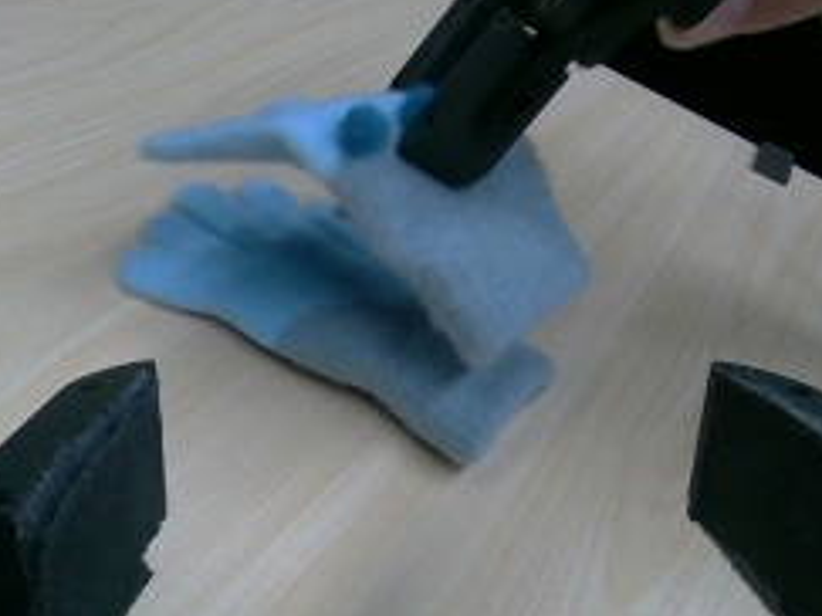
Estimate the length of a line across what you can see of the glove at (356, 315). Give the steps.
True span ≈ 13.2 cm
Edge pixels: (164, 214), (526, 404)
Span in the image = √((526 - 164)² + (404 - 214)²) = 409 px
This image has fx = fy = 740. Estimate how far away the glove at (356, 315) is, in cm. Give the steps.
Distance from the camera = focal length · true span / span in the image = 740 · 13.2 / 409 = 23.9 cm
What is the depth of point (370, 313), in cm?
21.7
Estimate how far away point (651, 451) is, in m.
0.233
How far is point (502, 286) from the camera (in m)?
0.185
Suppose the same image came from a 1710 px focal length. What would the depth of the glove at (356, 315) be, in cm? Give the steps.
Distance from the camera = focal length · true span / span in the image = 1710 · 13.2 / 409 = 55.2 cm
